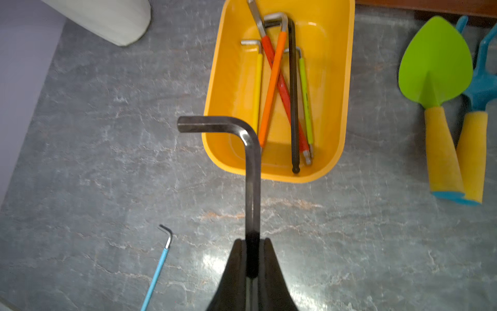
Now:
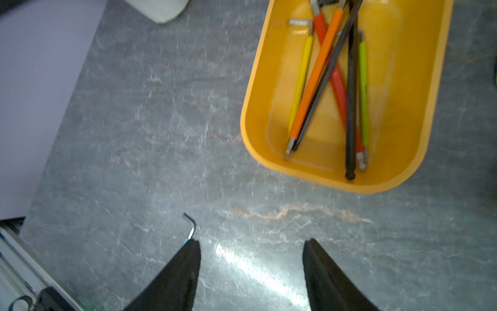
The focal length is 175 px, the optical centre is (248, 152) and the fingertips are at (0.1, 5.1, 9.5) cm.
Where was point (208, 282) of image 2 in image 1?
[188, 285]
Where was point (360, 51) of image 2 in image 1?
[299, 65]
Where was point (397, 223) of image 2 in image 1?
[340, 204]
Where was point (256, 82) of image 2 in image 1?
[213, 96]
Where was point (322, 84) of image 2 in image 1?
[274, 95]
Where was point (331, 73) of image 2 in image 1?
[279, 85]
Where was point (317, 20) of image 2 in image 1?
[264, 40]
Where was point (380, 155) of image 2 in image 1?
[322, 150]
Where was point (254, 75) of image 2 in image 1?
[211, 90]
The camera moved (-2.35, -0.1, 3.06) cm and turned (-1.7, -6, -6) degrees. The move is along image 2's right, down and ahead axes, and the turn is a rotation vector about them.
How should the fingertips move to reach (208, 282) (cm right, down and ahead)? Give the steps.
Match in image 1: (188, 285)
Lens distortion: small
Corrected for the turn = (188, 285) rotated by (1.7, 6, 6) degrees = (196, 267)
Parallax in y = 267 - 282 = -15 px
Pixels from centre = 267 - 152 = 115 px
Depth = (focal length * move down - pixels from centre * move ahead) / parallax = (175 * (-0.1) - 115 * 3.06) / (-15) = (-17.5 - 351.9) / (-15) = -369.4 / (-15) = 24.6 cm
Right of the camera ~ -5.6 cm
Down from the camera ~ 17.0 cm
From the fingertips = (right, down, depth) - fingertips = (-5.6, 17.0, 24.6) - (0.1, 5.1, 9.5) = (-5.7, 11.9, 15.1) cm
Between the fingers? no
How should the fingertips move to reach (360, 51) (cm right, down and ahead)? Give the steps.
Match in image 1: (299, 65)
Lens distortion: small
Corrected for the turn = (299, 65) rotated by (1.7, 6, 6) degrees = (330, 62)
Parallax in x = 330 - 360 = -30 px
Pixels from centre = 330 - 248 = 82 px
Depth = (focal length * move right - pixels from centre * move ahead) / parallax = (175 * (-2.35) - 82 * 3.06) / (-30) = (-411.25 - 250.92) / (-30) = -662.17 / (-30) = 22.1 cm
Right of the camera ~ 14.2 cm
Down from the camera ~ -11.9 cm
From the fingertips = (right, down, depth) - fingertips = (14.2, -11.9, 22.1) - (0.1, 5.1, 9.5) = (14.1, -17.0, 12.6) cm
Between the fingers? no
